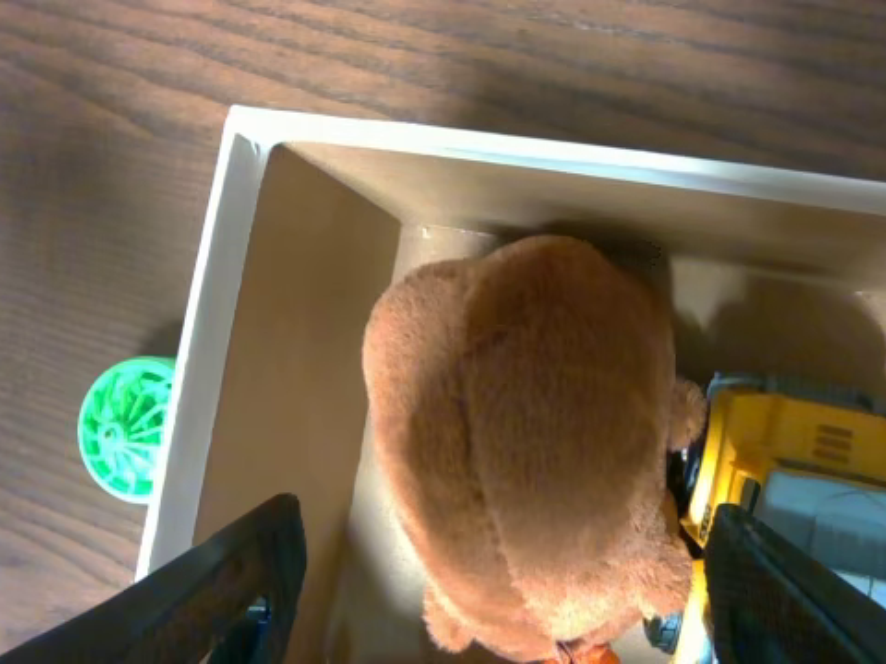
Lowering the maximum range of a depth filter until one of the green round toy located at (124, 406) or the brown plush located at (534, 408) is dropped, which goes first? the green round toy
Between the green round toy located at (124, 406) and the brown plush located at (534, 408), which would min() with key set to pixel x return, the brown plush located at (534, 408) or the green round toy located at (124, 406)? the green round toy
